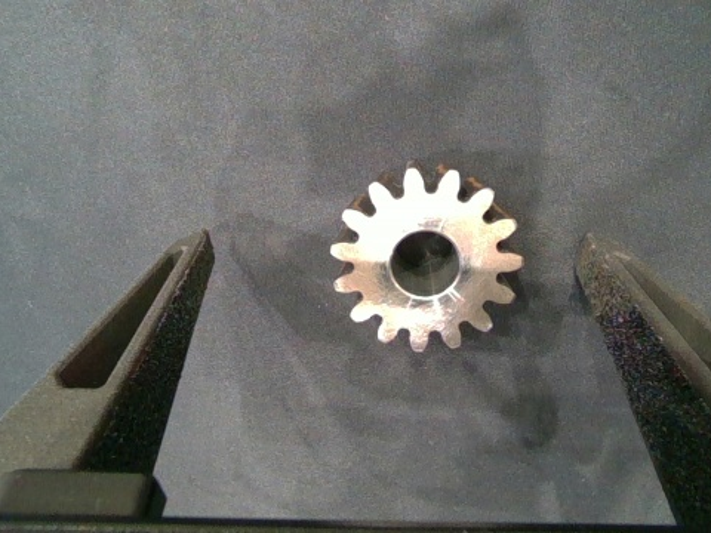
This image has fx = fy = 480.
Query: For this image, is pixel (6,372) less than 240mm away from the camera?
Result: Yes
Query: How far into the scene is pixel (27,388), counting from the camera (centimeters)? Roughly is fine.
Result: The camera is 16cm from pixel (27,388).
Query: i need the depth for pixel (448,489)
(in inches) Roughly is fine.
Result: It's about 6in away.
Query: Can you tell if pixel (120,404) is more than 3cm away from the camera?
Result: Yes
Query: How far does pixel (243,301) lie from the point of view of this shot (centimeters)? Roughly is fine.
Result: About 14cm.
